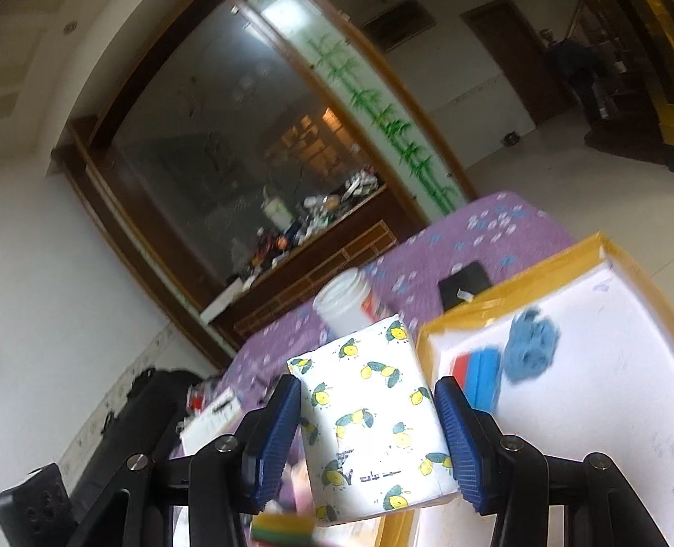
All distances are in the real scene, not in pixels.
Calculate the distance from the point at x=164, y=148 to the point at x=221, y=84. Round it.
=> ~0.5m.
What distance separates the point at x=569, y=67 from the point at x=231, y=348? Round it.
=> ~3.5m.
What depth does the camera see the point at x=394, y=400 at? Round it.
=> ~0.1m.
